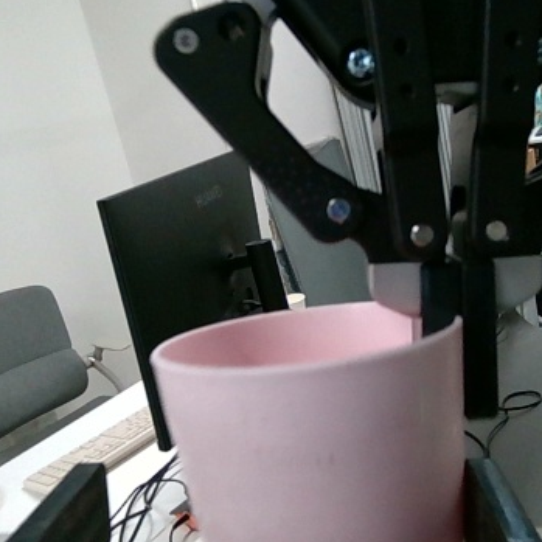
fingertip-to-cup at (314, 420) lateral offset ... 8 mm right
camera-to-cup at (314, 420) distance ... 113 mm
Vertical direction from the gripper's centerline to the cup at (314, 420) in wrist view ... up
